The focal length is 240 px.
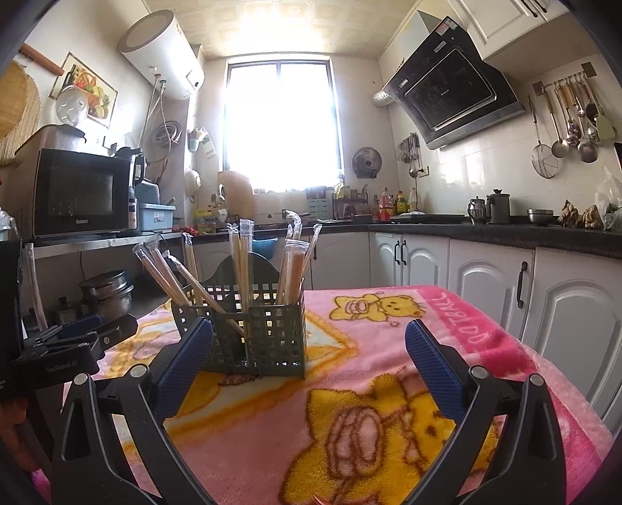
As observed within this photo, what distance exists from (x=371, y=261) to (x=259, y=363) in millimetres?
1399

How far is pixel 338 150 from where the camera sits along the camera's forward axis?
214.4cm

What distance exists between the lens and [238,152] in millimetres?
2051

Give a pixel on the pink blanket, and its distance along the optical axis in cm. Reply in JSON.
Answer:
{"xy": [478, 326], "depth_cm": 33.9}

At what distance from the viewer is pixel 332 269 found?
1.595 meters

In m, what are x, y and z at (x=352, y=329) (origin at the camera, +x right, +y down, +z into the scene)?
(0.080, 0.136, 0.417)

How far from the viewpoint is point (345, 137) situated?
206.0 centimetres

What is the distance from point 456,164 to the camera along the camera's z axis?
130.4cm

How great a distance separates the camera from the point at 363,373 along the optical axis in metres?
0.275

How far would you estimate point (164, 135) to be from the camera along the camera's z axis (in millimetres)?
1434

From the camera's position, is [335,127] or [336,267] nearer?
[336,267]

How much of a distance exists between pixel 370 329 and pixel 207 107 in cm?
244.0

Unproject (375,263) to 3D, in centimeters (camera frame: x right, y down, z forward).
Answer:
(43.8, 5.1, 153.1)

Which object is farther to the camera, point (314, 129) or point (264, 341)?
point (314, 129)

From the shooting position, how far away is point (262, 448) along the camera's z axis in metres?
0.164

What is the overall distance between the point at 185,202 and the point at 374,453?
1.951 metres

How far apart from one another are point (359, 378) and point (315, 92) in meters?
2.613

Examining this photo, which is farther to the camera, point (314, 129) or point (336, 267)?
point (314, 129)

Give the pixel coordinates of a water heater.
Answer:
(163, 54)

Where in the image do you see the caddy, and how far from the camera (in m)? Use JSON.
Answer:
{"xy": [249, 334], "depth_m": 0.279}

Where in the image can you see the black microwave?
(82, 194)
